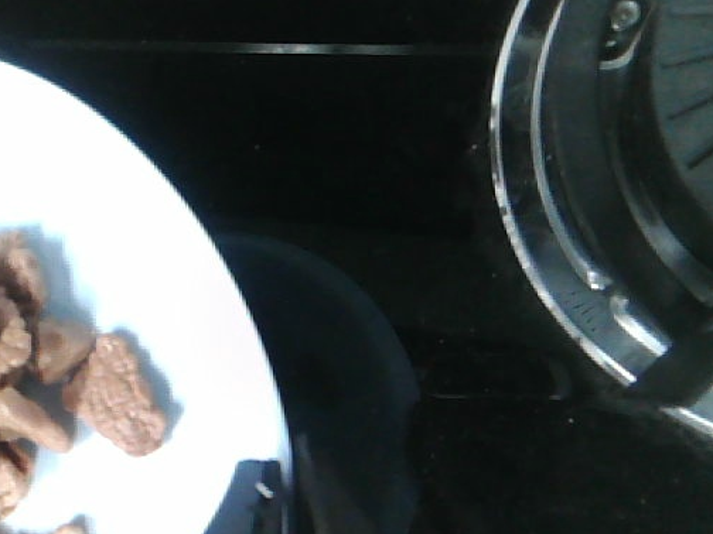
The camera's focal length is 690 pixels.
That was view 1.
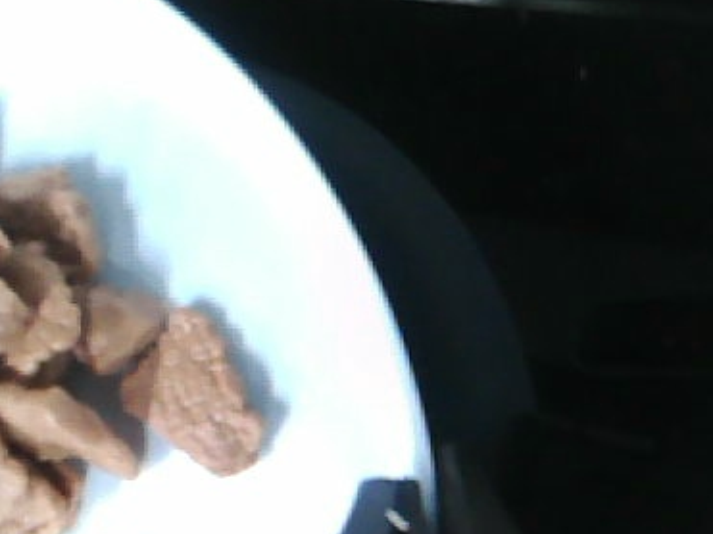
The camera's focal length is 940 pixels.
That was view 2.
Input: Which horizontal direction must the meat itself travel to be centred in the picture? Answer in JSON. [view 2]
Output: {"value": "right"}
